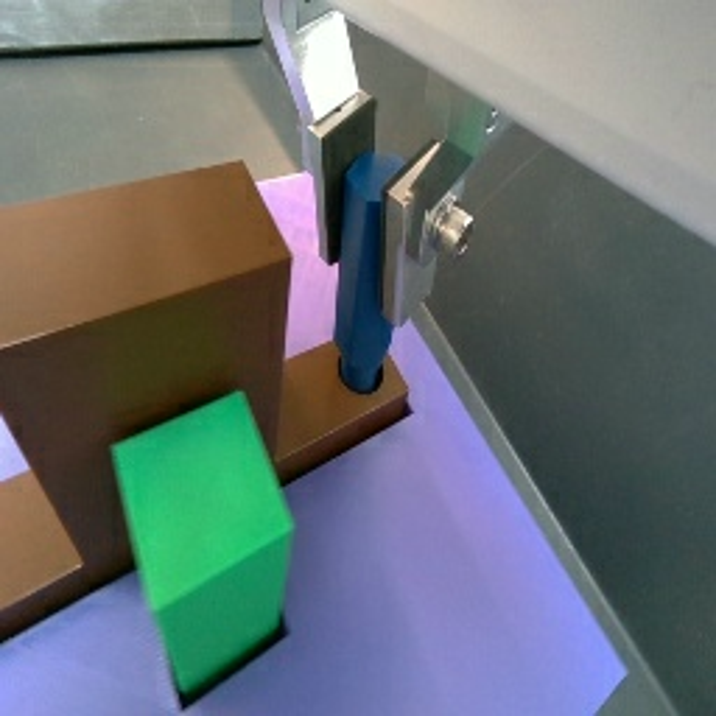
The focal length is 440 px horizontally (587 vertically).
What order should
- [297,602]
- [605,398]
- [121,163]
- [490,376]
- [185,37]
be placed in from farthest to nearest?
[185,37] > [121,163] > [490,376] > [605,398] > [297,602]

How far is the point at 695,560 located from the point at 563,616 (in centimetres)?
8.5

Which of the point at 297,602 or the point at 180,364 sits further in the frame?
the point at 297,602

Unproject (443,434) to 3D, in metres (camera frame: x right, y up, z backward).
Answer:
(0.039, -0.024, -0.181)

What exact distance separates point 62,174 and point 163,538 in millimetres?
283

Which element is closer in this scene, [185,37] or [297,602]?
[297,602]

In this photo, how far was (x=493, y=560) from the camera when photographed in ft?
0.520

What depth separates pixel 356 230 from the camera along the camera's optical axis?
5.29 inches

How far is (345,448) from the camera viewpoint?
17.4cm

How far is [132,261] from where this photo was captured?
8.8 cm

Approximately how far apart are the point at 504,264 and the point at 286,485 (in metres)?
0.163

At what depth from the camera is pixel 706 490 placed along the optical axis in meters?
0.186

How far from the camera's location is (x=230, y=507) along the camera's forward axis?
3.68 inches

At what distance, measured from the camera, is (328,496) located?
15.9cm

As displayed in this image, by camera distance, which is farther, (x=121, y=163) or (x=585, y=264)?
(x=121, y=163)

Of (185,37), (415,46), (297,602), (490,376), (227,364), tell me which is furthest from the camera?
(185,37)

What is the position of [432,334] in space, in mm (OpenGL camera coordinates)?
(53, 11, -285)

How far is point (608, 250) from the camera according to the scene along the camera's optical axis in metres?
0.209

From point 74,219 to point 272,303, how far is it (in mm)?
43

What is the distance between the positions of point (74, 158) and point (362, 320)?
0.263 meters

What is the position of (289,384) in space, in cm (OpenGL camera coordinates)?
(-2.3, -0.8, -16.8)

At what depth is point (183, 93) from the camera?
36.7 centimetres

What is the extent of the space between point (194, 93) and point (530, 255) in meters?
0.296
